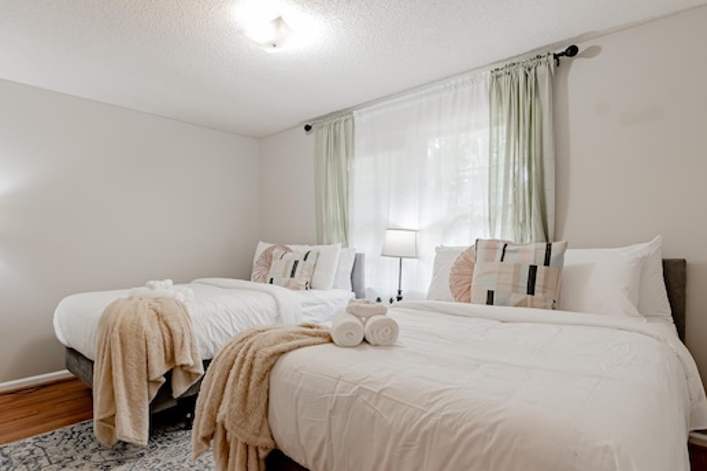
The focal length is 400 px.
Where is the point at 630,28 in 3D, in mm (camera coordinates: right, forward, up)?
(1707, 2495, 1279)

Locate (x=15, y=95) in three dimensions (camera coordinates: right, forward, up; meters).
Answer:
(-2.75, 3.17, 1.14)

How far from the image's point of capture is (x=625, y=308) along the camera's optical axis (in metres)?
2.06

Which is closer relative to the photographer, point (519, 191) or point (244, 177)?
point (519, 191)

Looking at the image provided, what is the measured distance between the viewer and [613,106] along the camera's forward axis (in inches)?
100

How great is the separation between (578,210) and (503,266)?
2.55 ft

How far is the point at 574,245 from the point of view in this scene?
2.67m

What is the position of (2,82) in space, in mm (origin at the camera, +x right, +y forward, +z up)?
(-2807, 3112, 1217)

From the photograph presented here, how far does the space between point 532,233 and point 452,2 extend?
1529 mm

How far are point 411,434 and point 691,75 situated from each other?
262 cm

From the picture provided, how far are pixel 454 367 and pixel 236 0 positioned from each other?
2126 mm

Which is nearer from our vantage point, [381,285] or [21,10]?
[21,10]

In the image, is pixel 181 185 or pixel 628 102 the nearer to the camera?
pixel 628 102

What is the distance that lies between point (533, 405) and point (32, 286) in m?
3.84

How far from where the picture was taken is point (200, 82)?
322 cm

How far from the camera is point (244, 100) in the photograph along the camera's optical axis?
12.0ft

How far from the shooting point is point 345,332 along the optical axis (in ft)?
4.82

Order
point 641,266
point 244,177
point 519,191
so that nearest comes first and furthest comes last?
point 641,266 < point 519,191 < point 244,177

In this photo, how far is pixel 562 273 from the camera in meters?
2.29

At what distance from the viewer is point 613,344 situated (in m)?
1.51

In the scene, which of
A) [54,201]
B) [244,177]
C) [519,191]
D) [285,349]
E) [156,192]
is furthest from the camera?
[244,177]

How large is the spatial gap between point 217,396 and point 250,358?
21 centimetres

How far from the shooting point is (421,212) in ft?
11.2
